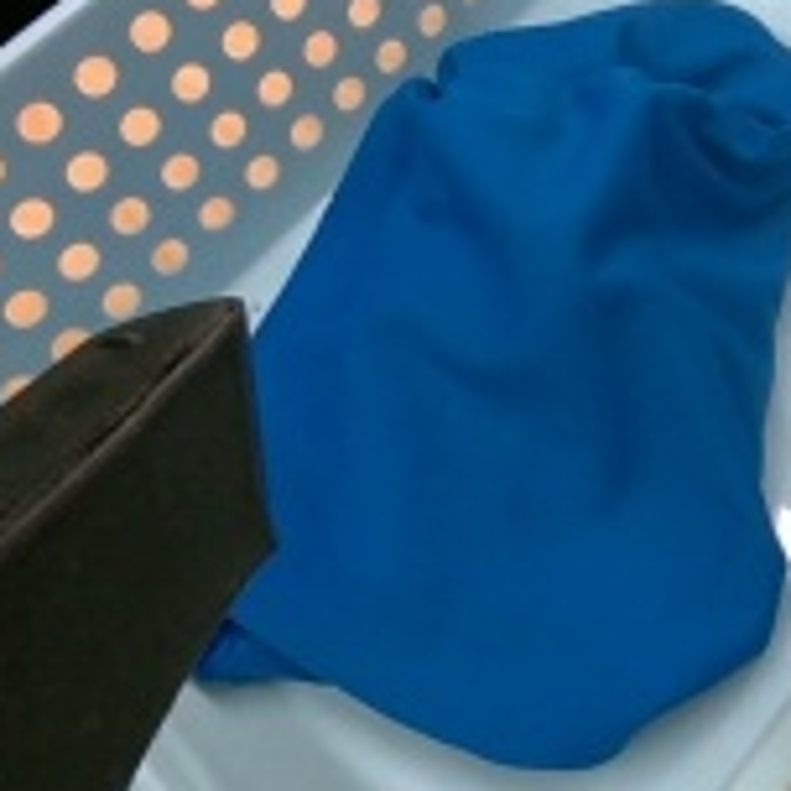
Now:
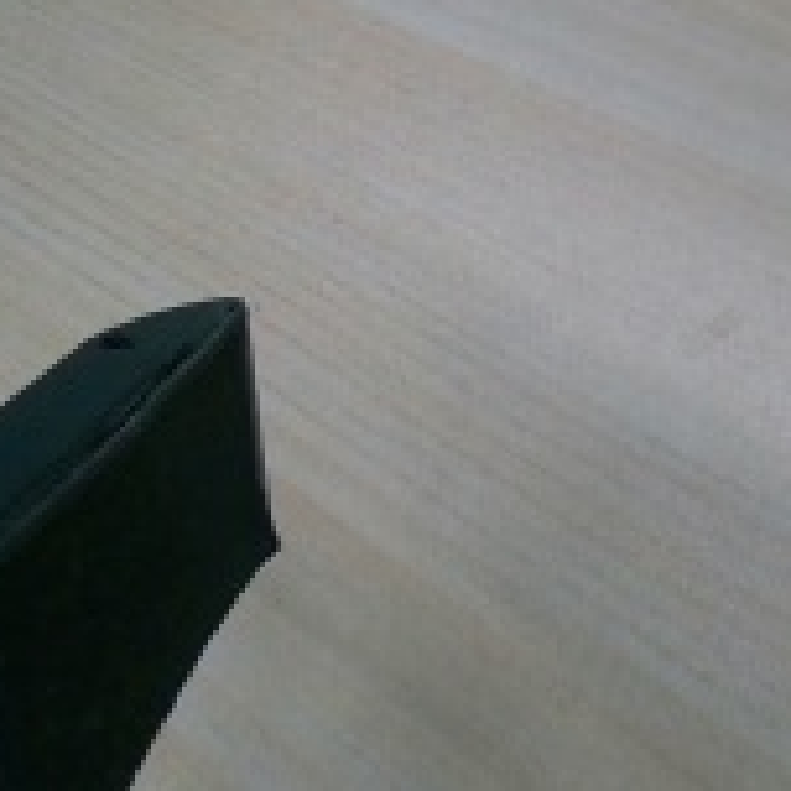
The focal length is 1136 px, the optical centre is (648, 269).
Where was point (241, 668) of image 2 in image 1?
out of view
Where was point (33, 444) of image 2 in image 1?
on the gripper
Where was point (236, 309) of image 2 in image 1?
on the gripper
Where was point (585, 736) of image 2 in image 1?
out of view
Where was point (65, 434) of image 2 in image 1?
on the gripper
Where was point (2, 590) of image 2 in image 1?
on the gripper
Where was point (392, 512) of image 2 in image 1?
out of view
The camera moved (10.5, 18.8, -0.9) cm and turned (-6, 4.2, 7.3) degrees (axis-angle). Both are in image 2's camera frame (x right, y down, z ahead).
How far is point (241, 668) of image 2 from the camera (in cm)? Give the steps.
In image 1: out of view, so can't triangulate
Estimated depth ≈ 11.6 cm
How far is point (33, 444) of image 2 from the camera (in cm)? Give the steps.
In image 1: it moves with the camera, so can't triangulate
Estimated depth ≈ 6.9 cm
